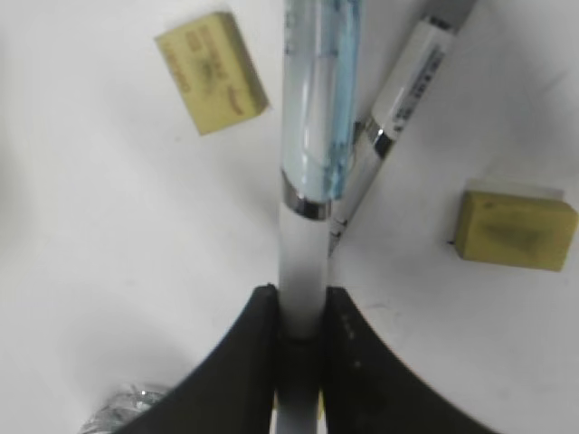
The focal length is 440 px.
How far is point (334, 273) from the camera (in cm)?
17.0
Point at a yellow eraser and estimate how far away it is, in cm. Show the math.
Pixel: (204, 51)
Opposite edges: (178, 87), (248, 58)
Apparent span = sqrt((248 - 178)^2 + (87 - 58)^2) = 76 px
True span ≈ 2.3 cm
Depth = focal length * true span / apparent span = 440 * 2.3 / 76 = 13.3 cm
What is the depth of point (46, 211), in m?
0.172
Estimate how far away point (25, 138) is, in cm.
16.2
